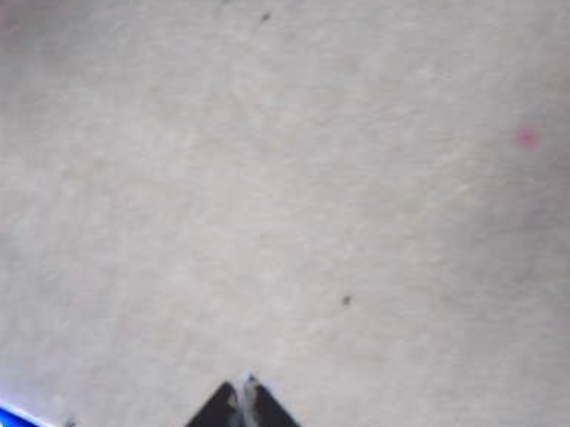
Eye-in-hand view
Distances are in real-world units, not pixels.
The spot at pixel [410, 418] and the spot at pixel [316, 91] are 188 millimetres apart.
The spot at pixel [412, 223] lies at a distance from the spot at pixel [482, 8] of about 129 millimetres.
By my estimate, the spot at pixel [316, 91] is 387 millimetres from the camera.
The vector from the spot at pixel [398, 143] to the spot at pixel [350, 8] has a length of 82 millimetres.
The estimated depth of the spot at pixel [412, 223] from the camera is 376 millimetres.
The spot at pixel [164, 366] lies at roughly 359 millimetres from the camera.
